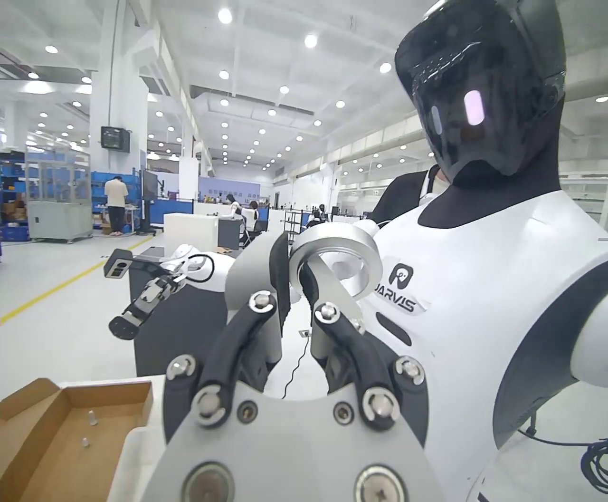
the depth at pixel (271, 127)? [metres]
=> 7.24 metres.
Of pixel (64, 331) and pixel (405, 145), which is a longer way from the camera?
=> Pixel (405, 145).
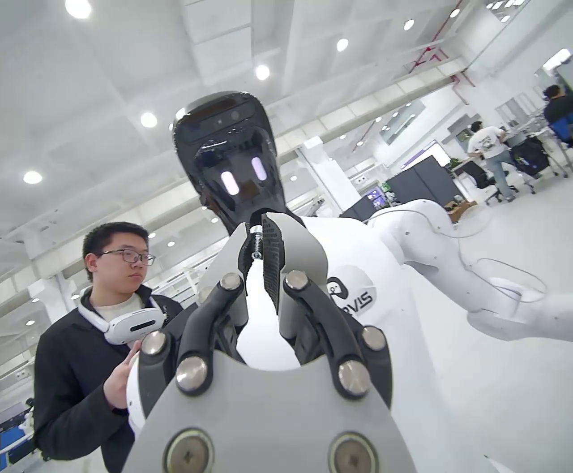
the depth at pixel (189, 148)? [metres]
=> 0.30 metres.
Of pixel (163, 128) and pixel (298, 261), which is a longer way from the camera?
=> Pixel (163, 128).
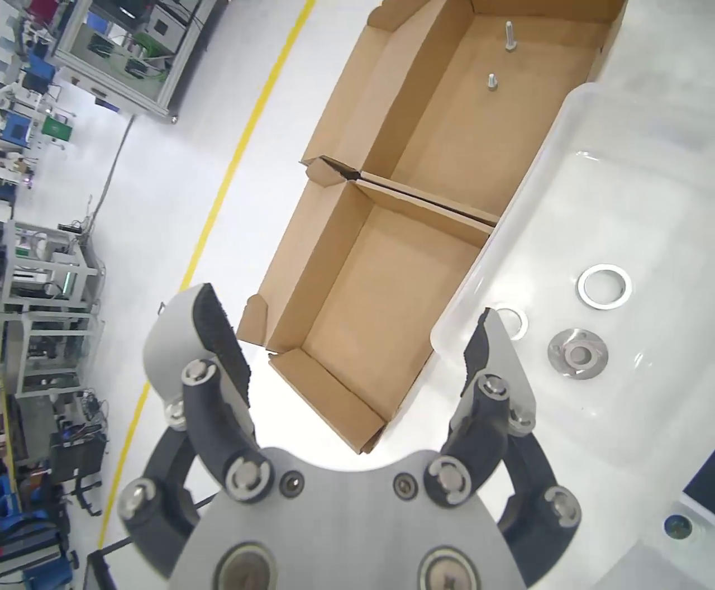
the depth at pixel (304, 81)? [metres]
=> 1.53 metres.
Of pixel (441, 351) and pixel (421, 19), which is a longer way from the camera?
=> Pixel (421, 19).
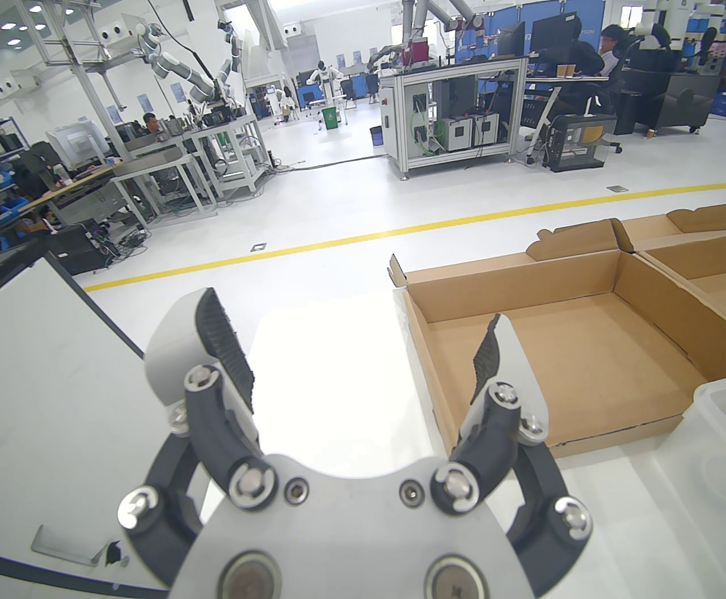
the depth at pixel (97, 54)? [metres]
=> 2.87 metres.
Of pixel (83, 86) and pixel (515, 219), which is a longer way from the camera?
=> Pixel (83, 86).
